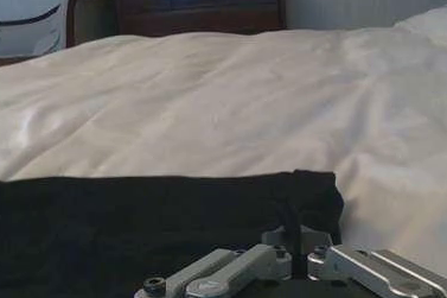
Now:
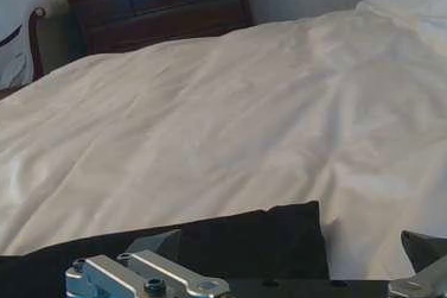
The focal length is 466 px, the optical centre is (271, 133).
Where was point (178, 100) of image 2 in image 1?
[203, 80]
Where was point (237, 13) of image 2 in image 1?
[273, 19]
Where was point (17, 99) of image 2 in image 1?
[43, 62]
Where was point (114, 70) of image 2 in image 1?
[143, 50]
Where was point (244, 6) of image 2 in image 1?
[281, 13]
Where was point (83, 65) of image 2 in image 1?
[114, 43]
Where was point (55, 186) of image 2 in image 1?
[64, 137]
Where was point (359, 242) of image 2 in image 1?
[377, 228]
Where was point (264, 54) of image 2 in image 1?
[296, 52]
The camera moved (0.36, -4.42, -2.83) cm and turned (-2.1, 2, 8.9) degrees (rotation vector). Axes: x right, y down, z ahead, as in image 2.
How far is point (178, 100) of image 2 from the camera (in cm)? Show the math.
Same point in image 1: (203, 80)
Lens distortion: small
Without the rotation = (203, 80) rotated by (2.1, -2, -8.9) degrees = (177, 75)
Parallax in y = 75 − 100 = -25 px
Pixels from centre = 75 − 133 = -58 px
Depth = (focal length × move down − pixels from centre × move ahead) / parallax = (466 × (-4.42) − (-58) × (-2.83)) / (-25) = (-2059.72 − 164.14) / (-25) = -2223.86 / (-25) = 89.0 cm
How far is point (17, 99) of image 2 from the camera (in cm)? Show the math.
Same point in image 1: (43, 62)
Lens distortion: small
Without the rotation = (43, 62) rotated by (2.1, -2, -8.9) degrees = (11, 81)
Parallax in y = 81 − 99 = -18 px
Pixels from centre = 81 − 133 = -52 px
Depth = (focal length × move down − pixels from centre × move ahead) / parallax = (466 × (-4.42) − (-52) × (-2.83)) / (-18) = (-2059.72 − 147.16) / (-18) = -2206.88 / (-18) = 122.6 cm
